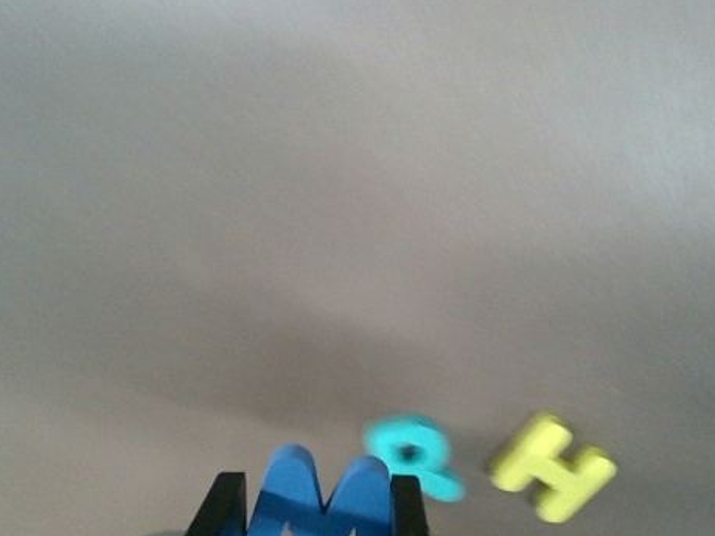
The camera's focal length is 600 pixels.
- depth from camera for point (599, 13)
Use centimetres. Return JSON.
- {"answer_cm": 17.8}
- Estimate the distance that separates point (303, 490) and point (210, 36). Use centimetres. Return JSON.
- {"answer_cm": 13.9}
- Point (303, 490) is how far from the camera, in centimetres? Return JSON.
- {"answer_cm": 14.5}
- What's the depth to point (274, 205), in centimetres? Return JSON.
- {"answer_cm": 20.2}
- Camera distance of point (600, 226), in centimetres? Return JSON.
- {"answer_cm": 19.2}
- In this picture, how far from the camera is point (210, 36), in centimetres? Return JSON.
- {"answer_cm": 19.1}
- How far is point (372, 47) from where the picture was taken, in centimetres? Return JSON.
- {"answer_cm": 18.7}
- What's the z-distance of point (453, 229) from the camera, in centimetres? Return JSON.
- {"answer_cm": 19.8}
